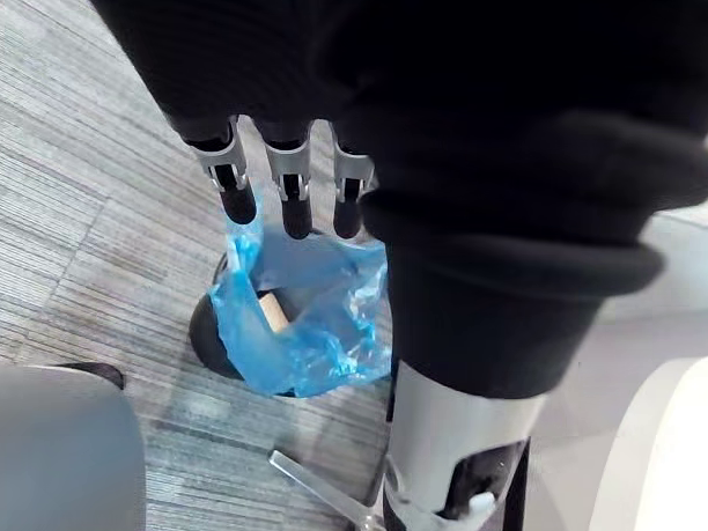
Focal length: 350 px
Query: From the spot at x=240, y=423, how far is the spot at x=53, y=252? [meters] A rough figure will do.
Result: Around 0.38 meters.
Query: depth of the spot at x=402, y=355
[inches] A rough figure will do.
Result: Depth: 3 inches.
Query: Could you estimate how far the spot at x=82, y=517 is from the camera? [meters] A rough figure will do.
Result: The spot at x=82, y=517 sits about 0.11 meters away.
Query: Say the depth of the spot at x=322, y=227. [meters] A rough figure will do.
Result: The depth is 0.75 meters.
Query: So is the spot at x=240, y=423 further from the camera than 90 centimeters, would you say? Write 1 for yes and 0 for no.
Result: 0
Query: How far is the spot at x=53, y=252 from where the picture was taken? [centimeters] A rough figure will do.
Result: About 52 centimeters from the camera.
